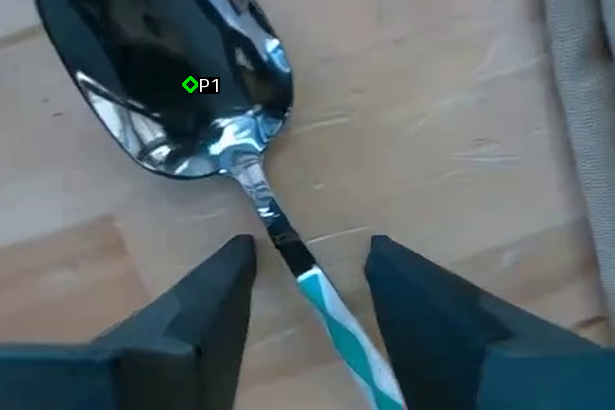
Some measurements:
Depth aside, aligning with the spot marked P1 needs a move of 1.0 in to the left and 1.7 in up.
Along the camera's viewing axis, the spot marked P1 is 3.4 in out.
